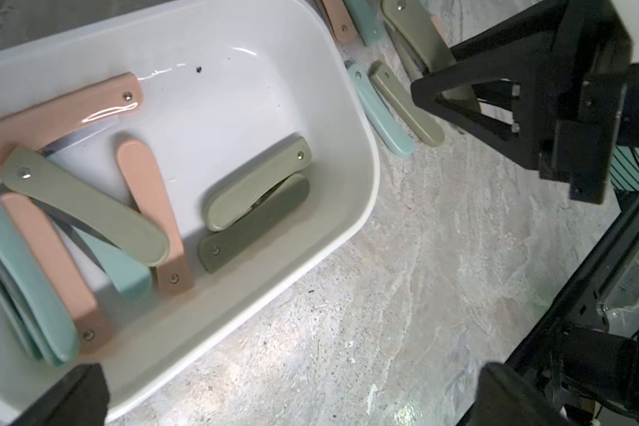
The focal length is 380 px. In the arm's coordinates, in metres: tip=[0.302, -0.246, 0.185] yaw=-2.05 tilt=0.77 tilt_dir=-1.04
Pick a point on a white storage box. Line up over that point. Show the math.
White storage box: pixel (360, 149)
Where the gripper would land: (166, 291)
Error right in the picture ~ 0.122 m
Error up in the picture ~ 0.088 m
Picture right, in the arm's axes = (cos(yaw), sin(yaw)) = (cos(-2.05), sin(-2.05)) = (-0.461, -0.887)
Picture up, in the arm's axes = (-sin(yaw), cos(yaw)) = (0.887, -0.461)
Move = error right * picture right + error up * picture up = 0.122 * (-0.461, -0.887) + 0.088 * (0.887, -0.461) = (0.022, -0.149) m
New position = tip + move = (0.302, -0.246) + (0.022, -0.149) = (0.324, -0.395) m
Distance to move = sqrt(0.022**2 + (-0.149)**2) = 0.151 m
Lined up already (within 0.02 m)? 0.151 >= 0.02, so no
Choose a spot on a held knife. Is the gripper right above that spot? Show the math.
Held knife: pixel (414, 20)
Where the gripper would land: (166, 291)
Error right in the picture ~ 0.130 m
Error up in the picture ~ 0.159 m
Picture right, in the arm's axes = (cos(yaw), sin(yaw)) = (cos(-2.05), sin(-2.05)) = (-0.461, -0.887)
Picture up, in the arm's axes = (-sin(yaw), cos(yaw)) = (0.887, -0.461)
Move = error right * picture right + error up * picture up = 0.130 * (-0.461, -0.887) + 0.159 * (0.887, -0.461) = (0.081, -0.189) m
New position = tip + move = (0.302, -0.246) + (0.081, -0.189) = (0.383, -0.435) m
Distance to move = sqrt(0.081**2 + (-0.189)**2) = 0.206 m
Lined up (within 0.02 m)? 0.206 >= 0.02, so no
